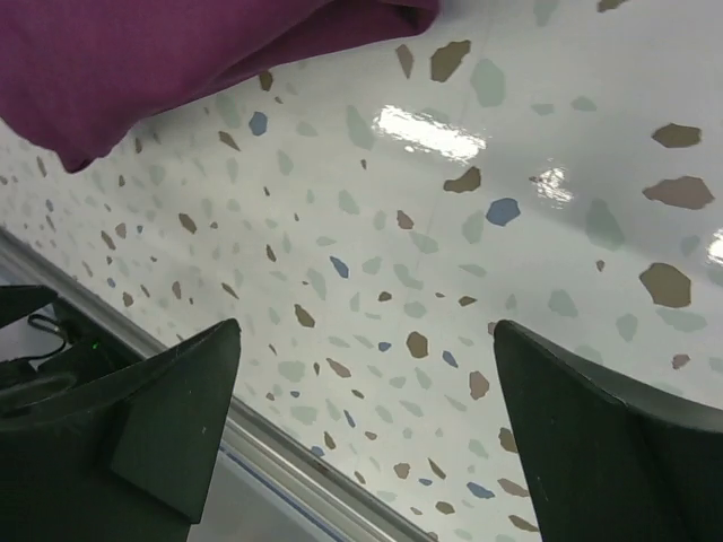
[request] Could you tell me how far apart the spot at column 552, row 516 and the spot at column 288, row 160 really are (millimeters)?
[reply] 211 millimeters
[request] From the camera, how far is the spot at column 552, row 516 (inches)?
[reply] 4.1 inches
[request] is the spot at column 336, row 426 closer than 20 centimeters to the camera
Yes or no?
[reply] no
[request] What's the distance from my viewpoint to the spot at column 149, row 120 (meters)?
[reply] 0.300 meters
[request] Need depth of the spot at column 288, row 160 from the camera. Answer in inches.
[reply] 9.9 inches
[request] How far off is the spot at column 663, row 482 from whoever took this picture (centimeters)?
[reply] 6.5 centimeters
